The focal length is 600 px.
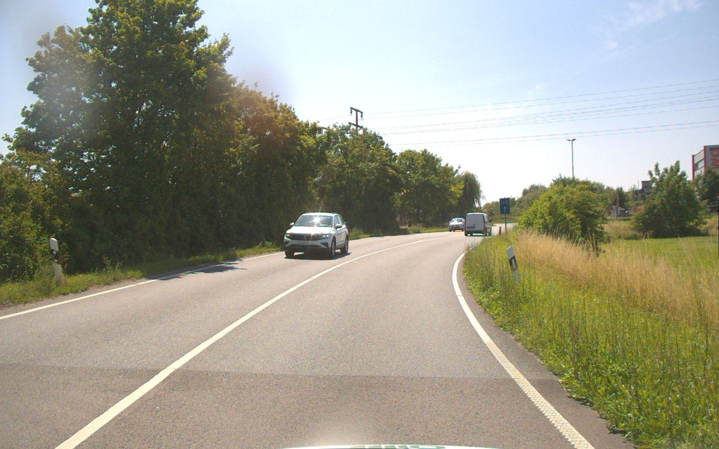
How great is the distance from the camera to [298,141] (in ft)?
103

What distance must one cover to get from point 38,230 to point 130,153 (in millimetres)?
5573

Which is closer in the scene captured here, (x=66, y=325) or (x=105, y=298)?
(x=66, y=325)

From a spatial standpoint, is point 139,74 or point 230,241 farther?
point 230,241

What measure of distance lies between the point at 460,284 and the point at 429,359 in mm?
8435

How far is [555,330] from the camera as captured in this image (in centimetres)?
716

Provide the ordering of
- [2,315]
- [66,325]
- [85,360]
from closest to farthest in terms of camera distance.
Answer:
[85,360]
[66,325]
[2,315]

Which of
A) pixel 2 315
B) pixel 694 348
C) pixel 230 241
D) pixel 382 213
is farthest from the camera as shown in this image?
pixel 382 213

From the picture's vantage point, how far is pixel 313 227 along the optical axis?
76.2 feet

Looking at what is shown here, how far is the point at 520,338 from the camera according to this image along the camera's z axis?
7910mm

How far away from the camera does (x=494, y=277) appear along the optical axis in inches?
449

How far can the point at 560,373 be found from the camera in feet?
20.1

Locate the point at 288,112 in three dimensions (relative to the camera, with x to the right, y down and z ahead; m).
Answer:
(-4.19, -5.68, 33.17)

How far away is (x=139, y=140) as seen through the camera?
19.6 metres

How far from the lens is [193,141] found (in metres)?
21.7

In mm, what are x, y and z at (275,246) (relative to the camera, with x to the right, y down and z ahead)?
(-3851, 1026, 25981)

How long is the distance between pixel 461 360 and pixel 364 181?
1651 inches

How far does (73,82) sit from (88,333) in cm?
1545

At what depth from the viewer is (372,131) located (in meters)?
49.9

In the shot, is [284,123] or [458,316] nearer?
[458,316]

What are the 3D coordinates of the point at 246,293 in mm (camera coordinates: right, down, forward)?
(-2418, 1399, 12249)

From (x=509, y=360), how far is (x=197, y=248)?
1818 cm

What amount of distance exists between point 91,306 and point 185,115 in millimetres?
12413
